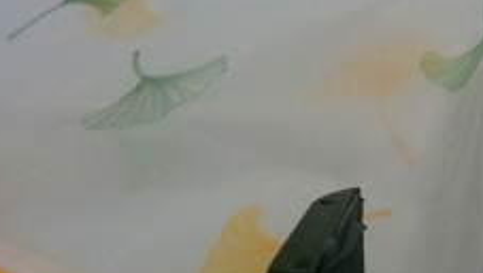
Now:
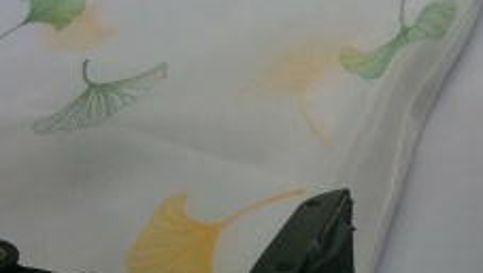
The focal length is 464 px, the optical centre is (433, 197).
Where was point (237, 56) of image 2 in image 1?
[304, 54]
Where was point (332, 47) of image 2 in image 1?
[410, 51]
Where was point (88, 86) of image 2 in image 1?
[140, 79]
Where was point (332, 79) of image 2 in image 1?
[413, 87]
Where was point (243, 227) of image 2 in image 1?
hidden
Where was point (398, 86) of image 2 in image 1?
out of view
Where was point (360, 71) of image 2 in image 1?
[443, 79]
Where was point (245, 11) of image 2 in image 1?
[309, 4]
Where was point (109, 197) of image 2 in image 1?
[172, 206]
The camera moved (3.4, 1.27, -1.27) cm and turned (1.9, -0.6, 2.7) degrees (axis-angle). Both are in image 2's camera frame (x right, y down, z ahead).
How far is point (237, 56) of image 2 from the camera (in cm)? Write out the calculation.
Match in image 1: (304, 54)
Lens distortion: small
Without the rotation = (304, 54) rotated by (-1.9, 0.6, -2.7) degrees = (304, 77)
Shift in x = 304 − 237 = 67 px
Pixels from centre = 304 − 433 = -129 px
Depth = (focal length × move right − pixels from centre × move ahead) ÷ shift = (464 × 3.4 − (-129) × (-1.27)) ÷ 67 = (1577.6 − 163.83) ÷ 67 = 1413.77 ÷ 67 = 21.1 cm
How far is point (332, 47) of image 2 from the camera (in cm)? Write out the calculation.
Match in image 1: (410, 51)
Lens distortion: small
Without the rotation = (410, 51) rotated by (-1.9, 0.6, -2.7) degrees = (409, 69)
Shift in x = 409 − 332 = 77 px
Pixels from centre = 409 − 433 = -24 px
Depth = (focal length × move right − pixels from centre × move ahead) ÷ shift = (464 × 3.4 − (-24) × (-1.27)) ÷ 77 = (1577.6 − 30.48) ÷ 77 = 1547.12 ÷ 77 = 20.1 cm
